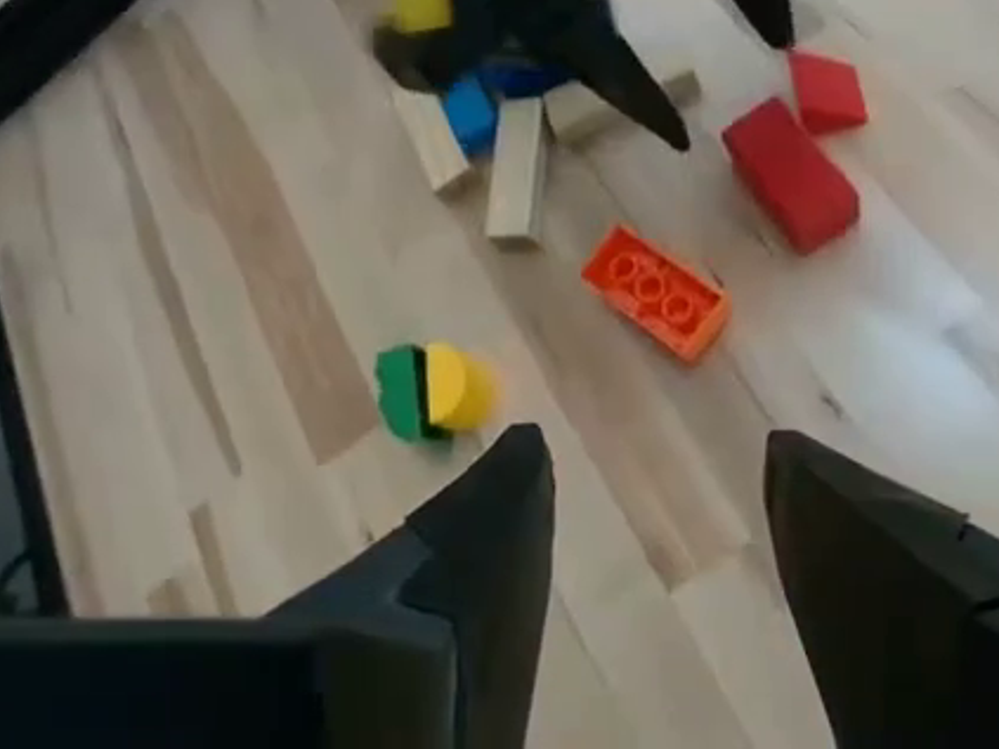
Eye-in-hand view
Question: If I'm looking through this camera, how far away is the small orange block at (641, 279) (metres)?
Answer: 0.345 metres

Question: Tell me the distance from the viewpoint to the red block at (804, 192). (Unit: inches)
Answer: 12.7 inches

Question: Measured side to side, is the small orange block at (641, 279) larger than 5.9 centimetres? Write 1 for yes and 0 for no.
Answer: 0

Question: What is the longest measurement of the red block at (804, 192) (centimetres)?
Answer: 6.6 centimetres

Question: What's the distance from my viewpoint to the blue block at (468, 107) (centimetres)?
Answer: 41.5 centimetres

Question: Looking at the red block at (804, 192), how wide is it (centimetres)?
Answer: 3.2 centimetres

